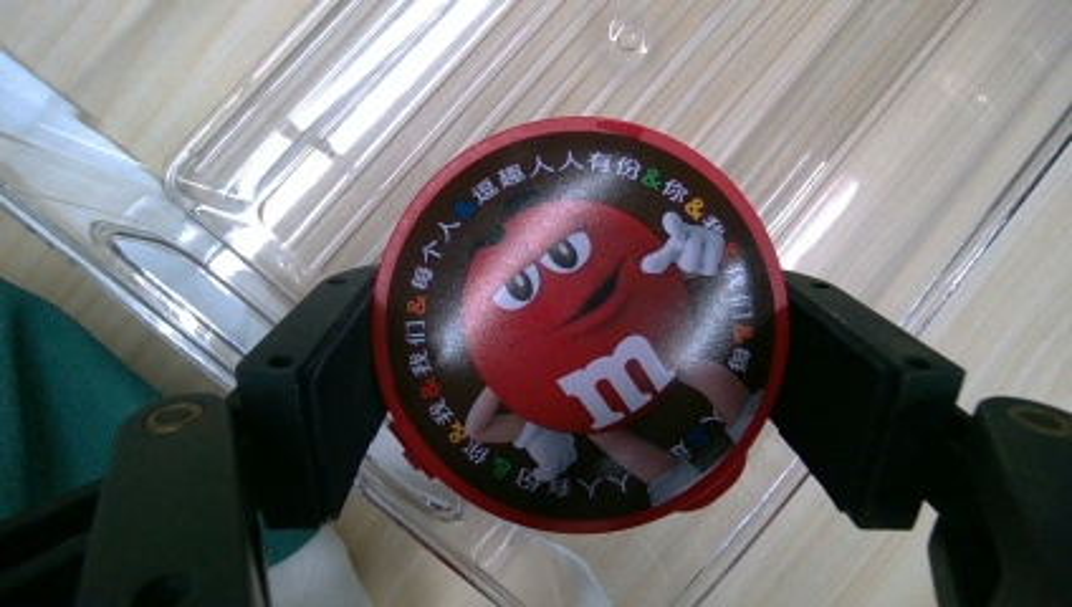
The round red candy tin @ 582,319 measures 6.4 cm across.
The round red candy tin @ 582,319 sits 8.4 cm from the camera.
